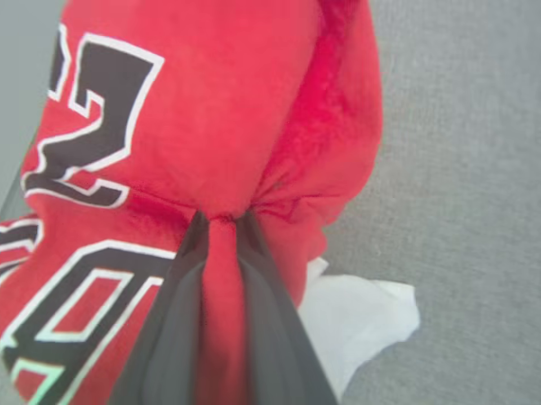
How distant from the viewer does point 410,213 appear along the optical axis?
16.0 cm

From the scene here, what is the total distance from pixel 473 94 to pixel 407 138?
5.2 cm

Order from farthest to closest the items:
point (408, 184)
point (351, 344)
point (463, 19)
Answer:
point (463, 19) > point (408, 184) > point (351, 344)

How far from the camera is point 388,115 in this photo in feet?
0.567

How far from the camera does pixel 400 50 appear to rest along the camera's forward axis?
0.608 ft

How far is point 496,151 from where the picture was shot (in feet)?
0.549

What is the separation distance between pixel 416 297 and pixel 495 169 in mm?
85

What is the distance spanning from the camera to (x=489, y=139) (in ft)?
0.555

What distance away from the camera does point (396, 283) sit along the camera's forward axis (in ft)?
0.498

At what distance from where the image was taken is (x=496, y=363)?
14.4 centimetres

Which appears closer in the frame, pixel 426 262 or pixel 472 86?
pixel 426 262

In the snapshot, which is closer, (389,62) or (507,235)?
(507,235)

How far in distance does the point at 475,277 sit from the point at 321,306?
8.2 cm

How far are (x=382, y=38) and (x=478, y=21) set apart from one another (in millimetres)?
69

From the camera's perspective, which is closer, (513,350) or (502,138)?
(513,350)

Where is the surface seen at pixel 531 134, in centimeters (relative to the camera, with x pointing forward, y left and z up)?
(17.0, -15.1, 3.9)

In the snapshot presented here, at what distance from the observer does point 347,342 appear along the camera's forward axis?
0.137 meters

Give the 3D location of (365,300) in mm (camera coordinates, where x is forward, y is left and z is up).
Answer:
(144, -46, -48)

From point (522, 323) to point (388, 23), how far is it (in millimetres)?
193

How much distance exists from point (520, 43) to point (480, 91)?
0.053 m

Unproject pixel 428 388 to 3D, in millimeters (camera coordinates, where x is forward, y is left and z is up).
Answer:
(142, -77, -91)

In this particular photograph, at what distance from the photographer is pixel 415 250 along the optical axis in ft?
0.510

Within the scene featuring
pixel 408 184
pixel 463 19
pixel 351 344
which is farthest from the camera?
pixel 463 19
